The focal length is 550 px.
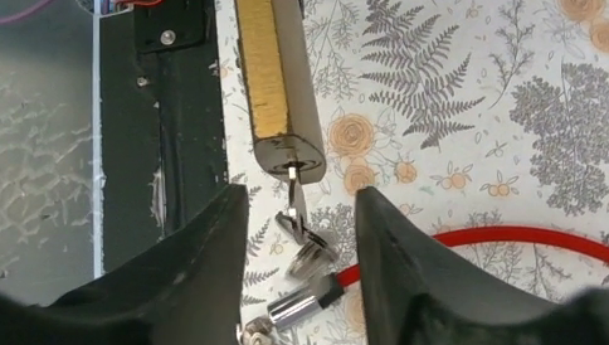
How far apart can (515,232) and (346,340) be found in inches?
6.29

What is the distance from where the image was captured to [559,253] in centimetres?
43.4

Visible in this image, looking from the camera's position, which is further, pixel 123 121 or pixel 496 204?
pixel 123 121

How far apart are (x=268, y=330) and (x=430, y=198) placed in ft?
0.566

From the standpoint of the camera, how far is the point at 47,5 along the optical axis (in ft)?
1.839

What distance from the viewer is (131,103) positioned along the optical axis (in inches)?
20.40

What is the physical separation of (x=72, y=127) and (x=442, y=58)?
355 mm

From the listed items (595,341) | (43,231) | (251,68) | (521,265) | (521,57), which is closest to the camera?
(595,341)

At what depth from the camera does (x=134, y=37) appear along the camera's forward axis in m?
0.530

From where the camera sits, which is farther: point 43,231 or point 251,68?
point 43,231

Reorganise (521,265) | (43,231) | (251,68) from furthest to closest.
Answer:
(43,231) → (521,265) → (251,68)

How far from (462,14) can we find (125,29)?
1.079 ft

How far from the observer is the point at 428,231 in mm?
454

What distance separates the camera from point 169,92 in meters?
0.516

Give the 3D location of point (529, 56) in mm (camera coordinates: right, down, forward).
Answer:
(197, -102, 470)

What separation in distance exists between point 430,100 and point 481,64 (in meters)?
0.055

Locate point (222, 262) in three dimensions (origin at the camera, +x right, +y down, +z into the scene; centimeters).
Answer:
(-1.4, 1.5, 9.5)

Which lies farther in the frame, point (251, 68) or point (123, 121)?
point (123, 121)

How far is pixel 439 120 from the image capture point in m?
0.471

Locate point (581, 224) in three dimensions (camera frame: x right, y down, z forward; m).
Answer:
(0.221, 0.041, 0.436)

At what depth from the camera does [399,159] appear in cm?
46.9

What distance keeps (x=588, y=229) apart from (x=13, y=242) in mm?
501

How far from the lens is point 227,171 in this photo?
49.4cm
